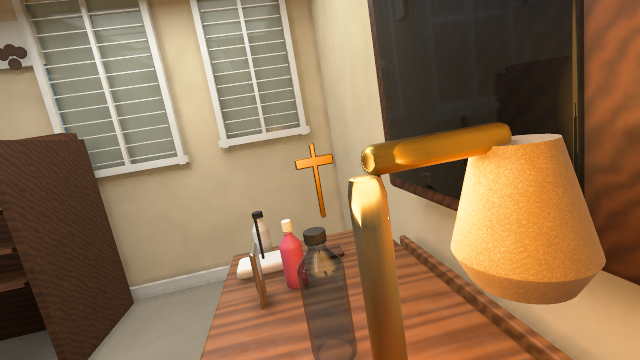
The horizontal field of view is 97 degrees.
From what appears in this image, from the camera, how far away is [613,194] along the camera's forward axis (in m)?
0.38

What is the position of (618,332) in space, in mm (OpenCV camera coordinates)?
(539, 276, 518)

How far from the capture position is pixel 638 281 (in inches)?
14.54

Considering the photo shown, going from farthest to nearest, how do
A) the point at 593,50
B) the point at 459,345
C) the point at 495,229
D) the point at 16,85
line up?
the point at 16,85 → the point at 459,345 → the point at 593,50 → the point at 495,229

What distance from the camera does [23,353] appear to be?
2.07 metres

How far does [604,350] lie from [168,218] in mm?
2753

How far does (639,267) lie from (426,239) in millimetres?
836

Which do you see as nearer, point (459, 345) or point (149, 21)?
point (459, 345)

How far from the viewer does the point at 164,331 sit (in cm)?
204.4

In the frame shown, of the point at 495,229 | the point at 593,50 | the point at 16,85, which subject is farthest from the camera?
the point at 16,85

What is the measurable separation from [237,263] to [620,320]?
3.352 ft

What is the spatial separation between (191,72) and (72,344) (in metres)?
2.08

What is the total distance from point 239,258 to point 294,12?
2210 millimetres

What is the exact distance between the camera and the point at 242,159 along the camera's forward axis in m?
2.58

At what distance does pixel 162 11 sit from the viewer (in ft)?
7.57

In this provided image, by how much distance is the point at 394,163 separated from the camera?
30.7cm

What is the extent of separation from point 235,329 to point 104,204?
2.40 meters

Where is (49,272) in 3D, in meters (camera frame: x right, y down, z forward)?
(-1.623, 0.555, 1.720)

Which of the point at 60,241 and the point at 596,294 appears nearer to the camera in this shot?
the point at 596,294

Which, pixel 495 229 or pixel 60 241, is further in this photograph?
pixel 60 241

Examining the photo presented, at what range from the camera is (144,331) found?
2.08 m

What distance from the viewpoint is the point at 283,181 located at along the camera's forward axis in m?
2.67

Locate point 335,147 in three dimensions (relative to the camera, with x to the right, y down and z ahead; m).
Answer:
(0.141, -0.295, 2.603)
